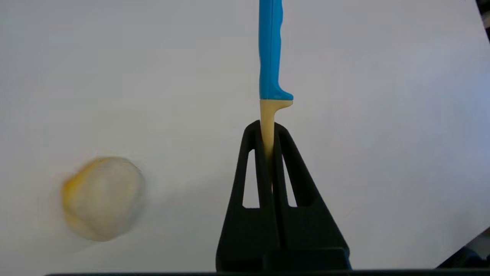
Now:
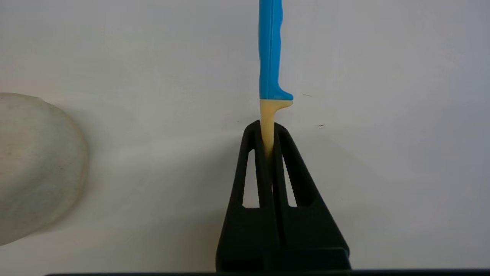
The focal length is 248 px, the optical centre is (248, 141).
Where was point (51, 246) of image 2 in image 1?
[129, 245]
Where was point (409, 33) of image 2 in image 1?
[309, 104]
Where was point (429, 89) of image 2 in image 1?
[323, 133]
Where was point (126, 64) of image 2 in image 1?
[163, 136]
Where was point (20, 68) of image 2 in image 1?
[104, 144]
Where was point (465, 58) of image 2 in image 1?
[338, 115]
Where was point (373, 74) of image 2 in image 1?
[293, 128]
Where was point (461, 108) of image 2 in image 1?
[340, 141]
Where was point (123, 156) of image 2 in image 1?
[166, 188]
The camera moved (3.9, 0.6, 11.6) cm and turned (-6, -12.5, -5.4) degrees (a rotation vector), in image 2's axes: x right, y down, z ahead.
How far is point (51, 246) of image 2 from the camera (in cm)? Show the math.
Match in image 1: (129, 245)
Lens distortion: small
Without the rotation = (129, 245) rotated by (6, 12.5, 5.4) degrees = (186, 201)
Shift in x = 186 - 51 = 135 px
Pixels from centre = 186 - 248 = -62 px
Depth = (focal length × move right - pixels from centre × move ahead) / shift = (248 × 3.9 - (-62) × 11.6) / 135 = (967.2 - (-719.2)) / 135 = 1686.4 / 135 = 12.5 cm
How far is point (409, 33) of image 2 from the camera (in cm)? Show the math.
Match in image 1: (309, 104)
Lens distortion: small
Without the rotation = (309, 104) rotated by (6, 12.5, 5.4) degrees = (378, 82)
Shift in y = 82 - 33 = 49 px
Pixels from centre = 82 - 141 = -59 px
Depth = (focal length × move down - pixels from centre × move ahead) / shift = (248 × 0.6 - (-59) × 11.6) / 49 = (148.8 - (-684.4)) / 49 = 833.2 / 49 = 17.0 cm
